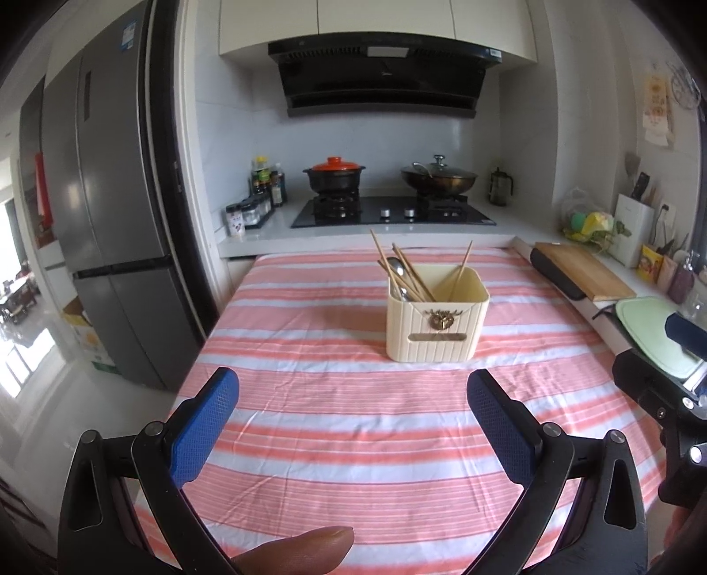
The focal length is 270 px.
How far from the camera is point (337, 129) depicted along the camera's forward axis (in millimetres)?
1142

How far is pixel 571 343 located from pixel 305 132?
1326 millimetres

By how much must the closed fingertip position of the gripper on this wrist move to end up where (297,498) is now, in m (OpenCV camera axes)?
(-0.064, 0.212, 0.125)

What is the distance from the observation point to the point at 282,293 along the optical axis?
0.651 metres

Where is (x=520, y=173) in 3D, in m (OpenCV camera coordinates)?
(0.786, -0.557, 1.003)

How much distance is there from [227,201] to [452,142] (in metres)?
1.080

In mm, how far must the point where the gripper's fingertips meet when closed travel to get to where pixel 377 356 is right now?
347

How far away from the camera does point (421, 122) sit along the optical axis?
3.647ft

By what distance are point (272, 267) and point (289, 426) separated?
518mm

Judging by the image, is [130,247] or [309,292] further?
[130,247]

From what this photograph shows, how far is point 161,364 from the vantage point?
1.081 meters

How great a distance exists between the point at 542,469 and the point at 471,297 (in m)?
0.420

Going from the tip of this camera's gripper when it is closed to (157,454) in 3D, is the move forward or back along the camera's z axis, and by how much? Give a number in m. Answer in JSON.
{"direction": "back", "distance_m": 0.078}

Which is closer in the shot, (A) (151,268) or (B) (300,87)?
(A) (151,268)

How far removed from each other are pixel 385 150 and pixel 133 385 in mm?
1984

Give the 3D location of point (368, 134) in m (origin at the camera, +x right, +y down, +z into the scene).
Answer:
(0.084, -0.759, 1.154)

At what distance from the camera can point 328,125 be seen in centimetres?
113.0

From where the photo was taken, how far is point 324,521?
231mm

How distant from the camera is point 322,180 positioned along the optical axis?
971 mm

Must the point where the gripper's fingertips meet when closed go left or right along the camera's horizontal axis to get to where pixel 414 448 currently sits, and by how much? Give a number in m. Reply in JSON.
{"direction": "right", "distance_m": 0.084}

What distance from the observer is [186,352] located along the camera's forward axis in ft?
3.329

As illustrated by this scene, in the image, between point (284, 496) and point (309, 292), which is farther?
point (309, 292)

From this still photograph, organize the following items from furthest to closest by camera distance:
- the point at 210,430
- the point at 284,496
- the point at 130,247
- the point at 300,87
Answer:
the point at 300,87 > the point at 130,247 > the point at 284,496 > the point at 210,430

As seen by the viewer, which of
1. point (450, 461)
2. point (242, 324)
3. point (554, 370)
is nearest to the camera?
point (450, 461)

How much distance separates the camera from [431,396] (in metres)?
0.383

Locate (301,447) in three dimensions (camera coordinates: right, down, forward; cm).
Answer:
(-6.6, 20.7, 32.0)

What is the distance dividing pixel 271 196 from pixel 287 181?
0.513 feet
